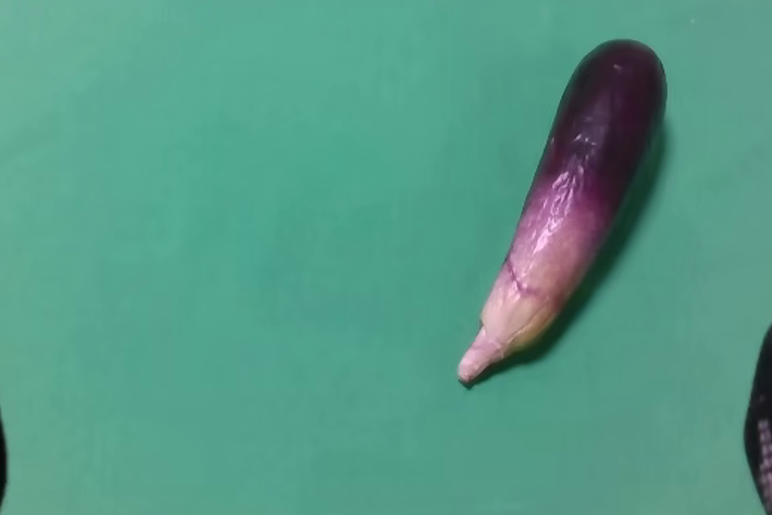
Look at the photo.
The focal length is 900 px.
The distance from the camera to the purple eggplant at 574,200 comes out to 35.7 cm.
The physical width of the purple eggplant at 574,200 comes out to 3.4 cm.
